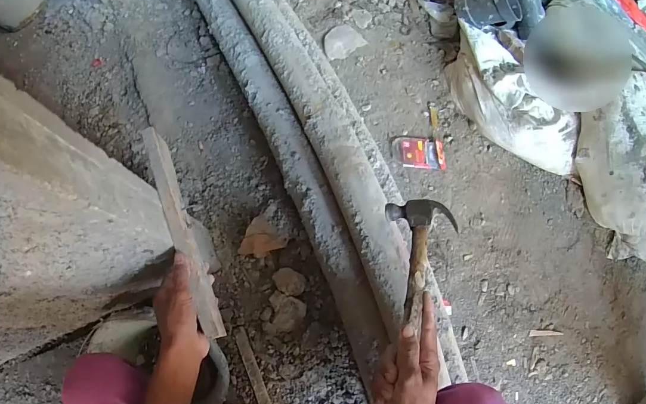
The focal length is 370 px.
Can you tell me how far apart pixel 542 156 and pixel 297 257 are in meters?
0.66

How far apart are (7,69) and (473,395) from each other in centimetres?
175.2

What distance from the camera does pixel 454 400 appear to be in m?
0.36

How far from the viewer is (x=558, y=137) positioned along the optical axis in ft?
2.47

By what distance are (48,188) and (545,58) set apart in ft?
3.84

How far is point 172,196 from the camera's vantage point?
0.49 metres

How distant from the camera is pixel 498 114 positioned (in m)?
0.80

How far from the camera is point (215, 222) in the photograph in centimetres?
76.8

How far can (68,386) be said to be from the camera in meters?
0.33

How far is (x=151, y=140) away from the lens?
50.9 cm

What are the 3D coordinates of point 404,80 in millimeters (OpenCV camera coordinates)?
(225, -323, 926)

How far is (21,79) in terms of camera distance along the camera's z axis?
0.95 m

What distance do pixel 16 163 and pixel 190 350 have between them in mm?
300

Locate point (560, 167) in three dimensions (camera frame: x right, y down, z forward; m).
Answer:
(0.626, -0.115, 0.811)

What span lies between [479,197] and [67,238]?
838 millimetres

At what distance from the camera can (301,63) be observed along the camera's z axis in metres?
0.68

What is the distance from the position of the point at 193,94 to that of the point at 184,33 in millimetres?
239

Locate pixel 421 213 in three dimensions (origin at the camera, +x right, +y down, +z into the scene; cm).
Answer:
(12.8, 1.2, 46.3)
